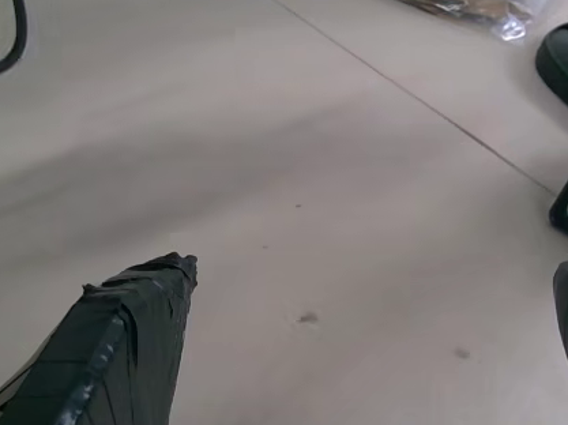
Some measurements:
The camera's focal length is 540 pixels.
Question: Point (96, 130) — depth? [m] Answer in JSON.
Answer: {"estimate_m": 0.329}

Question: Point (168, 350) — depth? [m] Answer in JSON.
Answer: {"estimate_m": 0.086}

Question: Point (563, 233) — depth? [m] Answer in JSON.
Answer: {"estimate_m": 0.328}

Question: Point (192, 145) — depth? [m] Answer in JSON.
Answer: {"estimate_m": 0.333}

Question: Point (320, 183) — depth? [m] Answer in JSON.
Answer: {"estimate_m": 0.325}

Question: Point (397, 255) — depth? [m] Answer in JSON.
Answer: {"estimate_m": 0.290}

